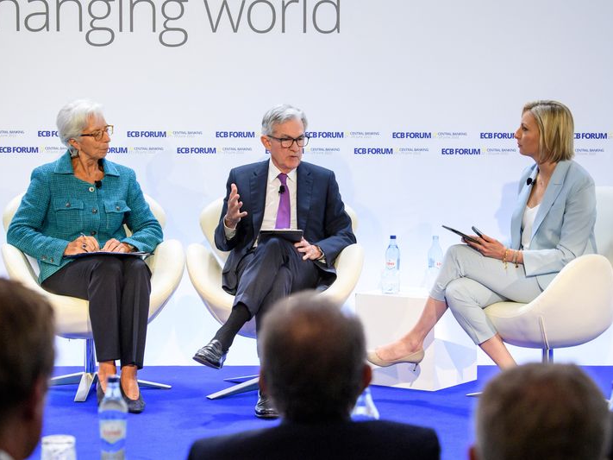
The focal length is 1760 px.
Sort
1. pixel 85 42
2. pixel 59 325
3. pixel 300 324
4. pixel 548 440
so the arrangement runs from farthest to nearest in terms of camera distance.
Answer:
1. pixel 85 42
2. pixel 59 325
3. pixel 300 324
4. pixel 548 440

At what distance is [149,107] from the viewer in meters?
10.7

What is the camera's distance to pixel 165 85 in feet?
34.9

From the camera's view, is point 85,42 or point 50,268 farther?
point 85,42

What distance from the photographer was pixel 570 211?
8.39 m

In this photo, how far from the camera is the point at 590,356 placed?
11173 millimetres

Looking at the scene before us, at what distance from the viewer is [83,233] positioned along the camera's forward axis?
8.89 m

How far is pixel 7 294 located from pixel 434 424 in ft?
17.9

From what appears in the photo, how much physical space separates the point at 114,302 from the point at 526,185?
231 cm

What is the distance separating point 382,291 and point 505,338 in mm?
1526

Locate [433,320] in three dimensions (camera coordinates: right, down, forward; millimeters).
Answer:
(630, 450, 8740)

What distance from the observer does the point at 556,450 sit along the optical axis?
2245 mm

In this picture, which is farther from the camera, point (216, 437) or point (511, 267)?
point (511, 267)

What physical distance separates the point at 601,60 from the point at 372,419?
8154 millimetres

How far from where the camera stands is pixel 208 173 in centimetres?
1081

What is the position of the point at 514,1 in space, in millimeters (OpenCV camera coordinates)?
(1278, -1405, 10816)

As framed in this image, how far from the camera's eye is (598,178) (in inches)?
433

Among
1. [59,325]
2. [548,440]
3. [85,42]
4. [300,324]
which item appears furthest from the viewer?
[85,42]

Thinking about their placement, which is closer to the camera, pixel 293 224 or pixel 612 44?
pixel 293 224

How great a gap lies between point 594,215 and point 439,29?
271 centimetres

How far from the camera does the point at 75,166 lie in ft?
29.8

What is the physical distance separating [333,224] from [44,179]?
154cm

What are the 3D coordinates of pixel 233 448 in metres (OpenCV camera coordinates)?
(-0.12, 0.36, 2.91)
